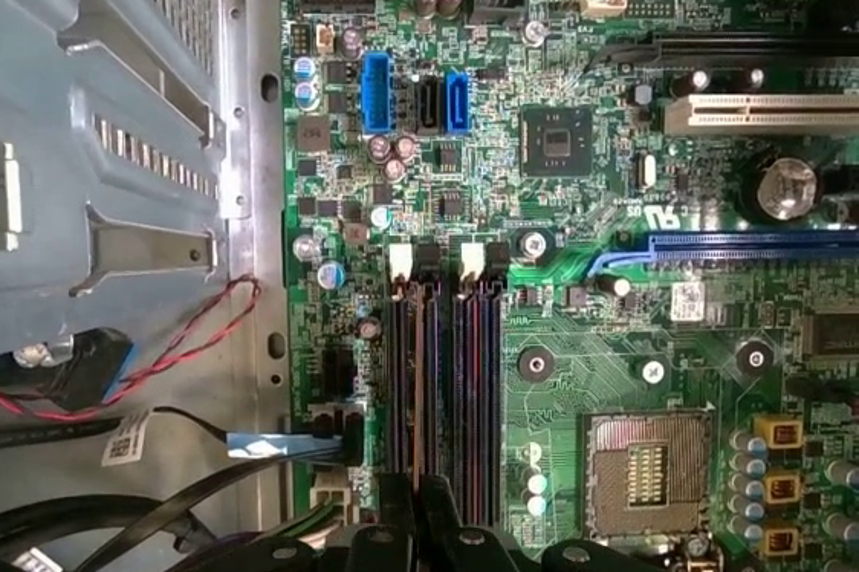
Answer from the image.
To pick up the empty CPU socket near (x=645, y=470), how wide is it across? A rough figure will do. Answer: About 4 cm, judging by the image.
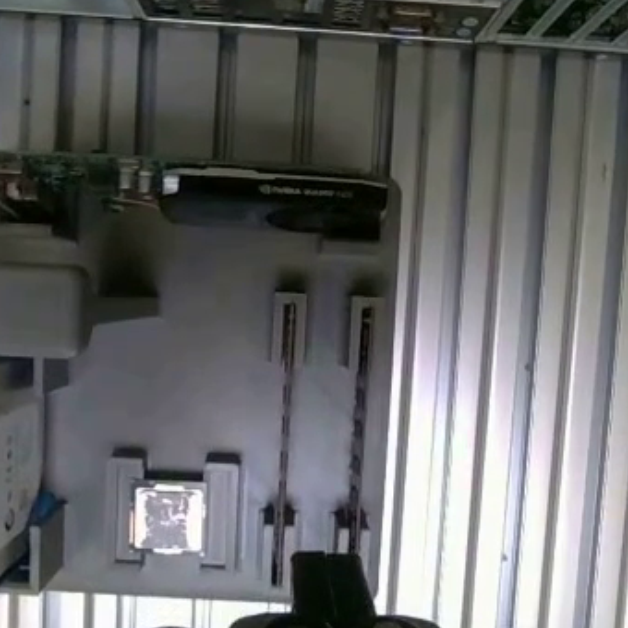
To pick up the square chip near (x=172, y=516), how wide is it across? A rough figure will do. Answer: About 4 cm, judging by the image.
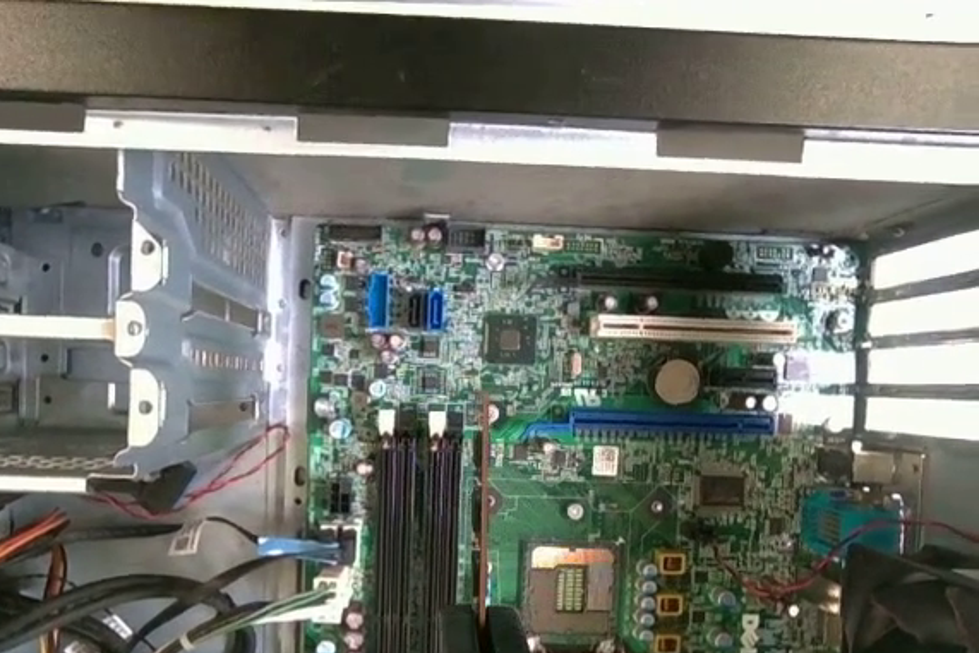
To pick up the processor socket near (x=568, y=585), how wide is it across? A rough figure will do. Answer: About 4 cm, judging by the image.
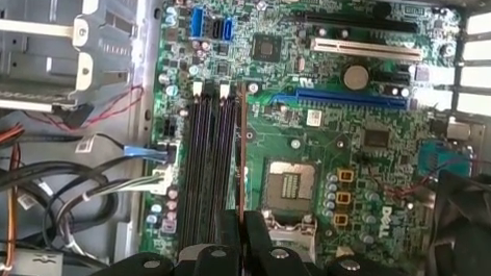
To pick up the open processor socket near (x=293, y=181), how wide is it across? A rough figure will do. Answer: About 4 cm, judging by the image.
